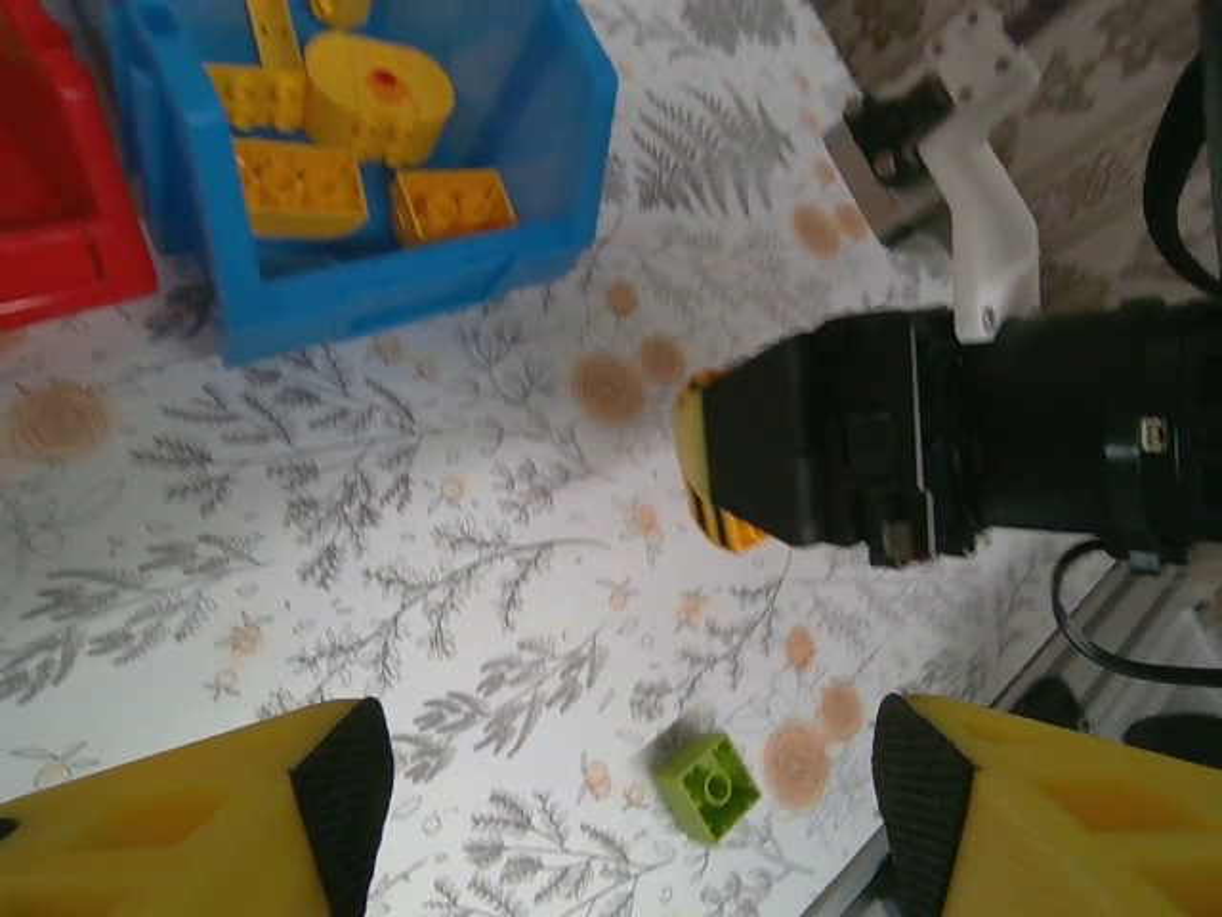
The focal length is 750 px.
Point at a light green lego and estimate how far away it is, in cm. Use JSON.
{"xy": [707, 784], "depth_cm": 30.7}
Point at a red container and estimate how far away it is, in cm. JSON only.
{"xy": [73, 253], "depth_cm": 23.4}
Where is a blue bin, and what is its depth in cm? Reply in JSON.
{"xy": [531, 75], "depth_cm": 29.7}
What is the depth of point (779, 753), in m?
0.35
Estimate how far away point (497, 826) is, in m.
0.28
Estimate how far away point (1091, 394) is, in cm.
16.6
